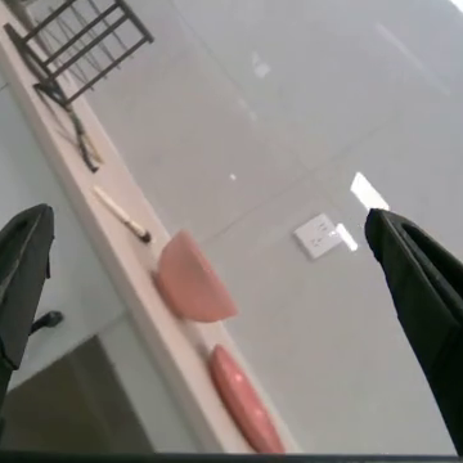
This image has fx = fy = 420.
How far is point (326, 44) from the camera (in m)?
1.177
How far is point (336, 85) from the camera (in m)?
1.138
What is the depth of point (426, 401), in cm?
88.9
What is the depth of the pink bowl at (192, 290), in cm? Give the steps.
Physical size ≈ 12.1 cm
Endpoints: (165, 248), (213, 321)
Size in pixels = √((213 − 165)² + (321 − 248)²) = 87 px
Depth = focal length × physical size ÷ size in pixels = 420 × 12.1 ÷ 87 = 58.4 cm
